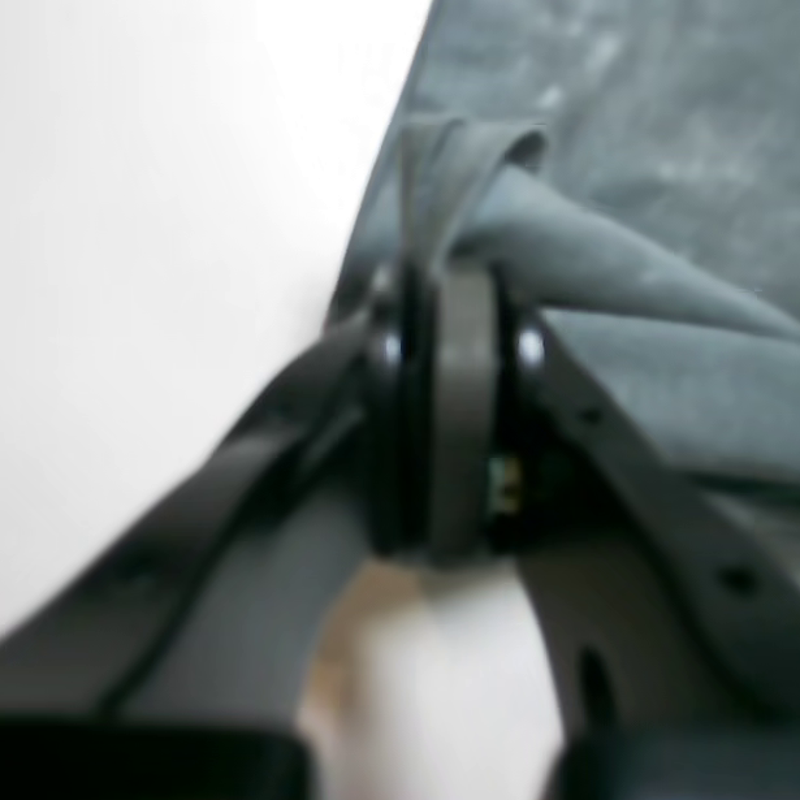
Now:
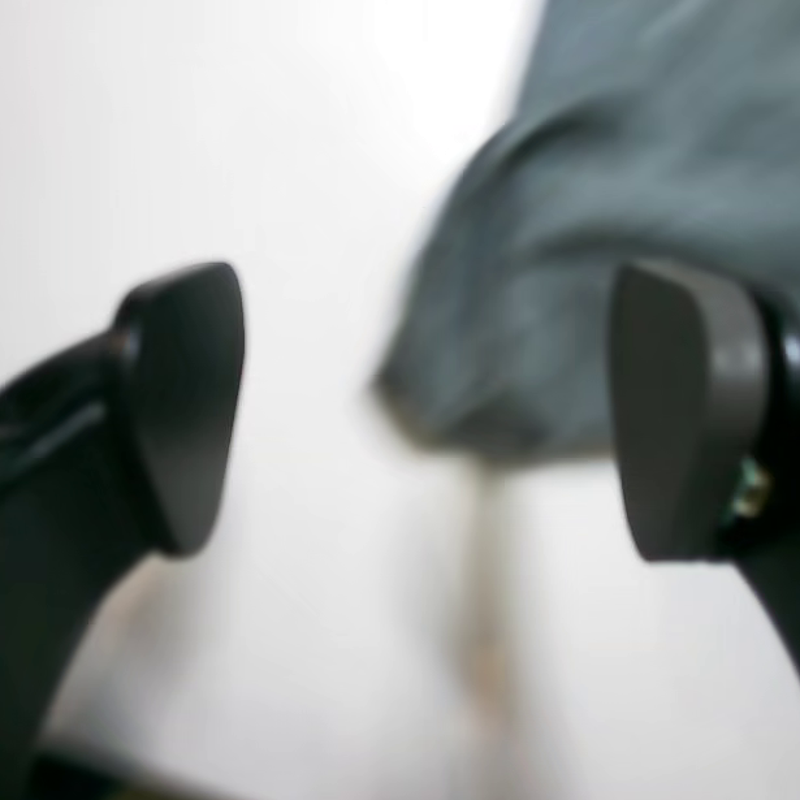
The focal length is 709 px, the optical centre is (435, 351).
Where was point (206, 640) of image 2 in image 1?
hidden
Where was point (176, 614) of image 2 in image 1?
out of view
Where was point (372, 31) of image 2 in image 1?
[227, 89]
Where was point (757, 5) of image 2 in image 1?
[628, 89]
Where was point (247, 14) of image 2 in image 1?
[89, 62]
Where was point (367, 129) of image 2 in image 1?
[216, 193]
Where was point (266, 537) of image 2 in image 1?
hidden
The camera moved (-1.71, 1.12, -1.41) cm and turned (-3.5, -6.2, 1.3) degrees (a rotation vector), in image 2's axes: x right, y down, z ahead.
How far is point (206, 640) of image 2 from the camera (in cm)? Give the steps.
Match in image 1: hidden, so can't triangulate
Depth ≈ 19.1 cm
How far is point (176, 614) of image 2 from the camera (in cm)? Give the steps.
Match in image 1: out of view, so can't triangulate
Depth ≈ 19.2 cm
